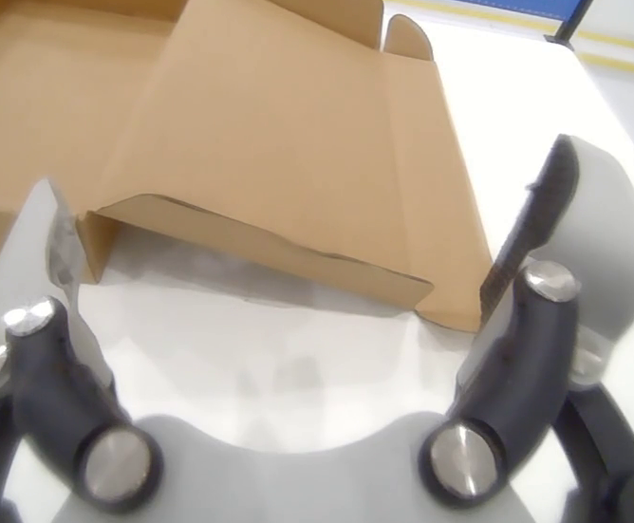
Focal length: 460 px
Input: Tell me how far into the scene the spot at (x=381, y=357) sits, measured from the camera.
Output: 11.7 in, roughly.
Input: Tell me how far into the scene the spot at (x=551, y=46) sits, measured from the camera.
Output: 22.2 in, roughly.
Input: Tell me how far into the scene the spot at (x=519, y=200) sits, measured from the camera.
Output: 15.6 in, roughly.
